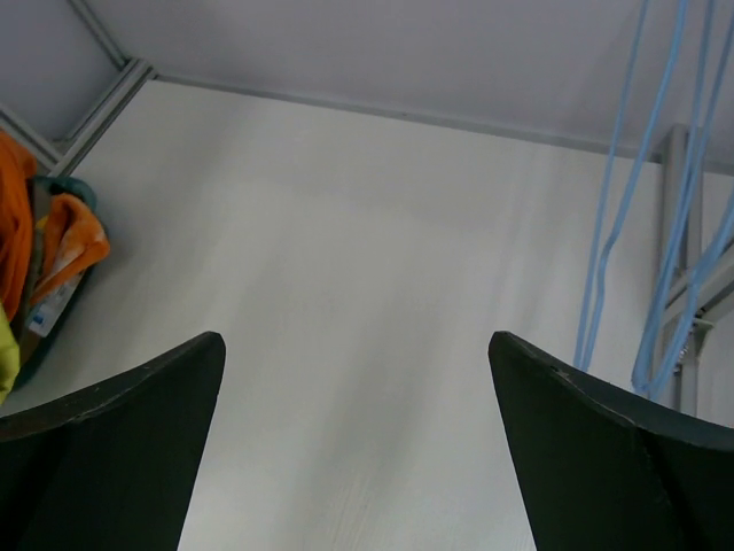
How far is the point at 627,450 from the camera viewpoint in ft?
0.241

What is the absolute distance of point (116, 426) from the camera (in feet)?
0.277

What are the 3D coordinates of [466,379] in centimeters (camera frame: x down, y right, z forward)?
(12.2, 12.1, 54.8)

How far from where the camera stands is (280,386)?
1.911ft

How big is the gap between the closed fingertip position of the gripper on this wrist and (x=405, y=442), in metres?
0.417

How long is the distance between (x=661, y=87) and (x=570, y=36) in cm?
13.5

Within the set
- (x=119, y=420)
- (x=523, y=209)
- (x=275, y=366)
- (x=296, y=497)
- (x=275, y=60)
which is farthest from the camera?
(x=275, y=60)

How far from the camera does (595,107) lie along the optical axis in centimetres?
64.4

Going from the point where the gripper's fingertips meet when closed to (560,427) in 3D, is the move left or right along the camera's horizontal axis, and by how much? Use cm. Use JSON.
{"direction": "right", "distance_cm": 4.6}

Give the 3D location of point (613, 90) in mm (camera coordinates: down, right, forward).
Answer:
(-260, 339, 612)

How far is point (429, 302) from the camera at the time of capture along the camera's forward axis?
60.2 centimetres

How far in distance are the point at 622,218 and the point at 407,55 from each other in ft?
1.291

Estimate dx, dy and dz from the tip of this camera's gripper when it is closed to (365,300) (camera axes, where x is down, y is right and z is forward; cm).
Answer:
(0.8, 0.2, 47.1)

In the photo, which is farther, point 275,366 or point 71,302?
point 71,302

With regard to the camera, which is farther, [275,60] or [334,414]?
[275,60]

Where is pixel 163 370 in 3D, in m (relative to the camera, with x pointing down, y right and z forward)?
(0.021, -0.048, 0.105)

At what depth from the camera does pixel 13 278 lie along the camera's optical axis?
1.709 feet

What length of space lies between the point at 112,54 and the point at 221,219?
1.668ft

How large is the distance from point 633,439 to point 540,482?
0.043m

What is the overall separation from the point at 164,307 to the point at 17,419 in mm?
637

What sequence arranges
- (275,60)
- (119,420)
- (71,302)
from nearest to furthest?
(119,420) < (71,302) < (275,60)

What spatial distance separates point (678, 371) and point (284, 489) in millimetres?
461

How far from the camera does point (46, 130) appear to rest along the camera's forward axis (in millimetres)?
842

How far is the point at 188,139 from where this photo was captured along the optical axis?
2.724ft

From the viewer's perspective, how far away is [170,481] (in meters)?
0.108

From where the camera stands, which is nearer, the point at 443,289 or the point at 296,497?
the point at 296,497

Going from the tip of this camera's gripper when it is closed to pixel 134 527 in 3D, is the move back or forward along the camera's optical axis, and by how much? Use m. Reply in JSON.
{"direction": "back", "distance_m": 0.057}
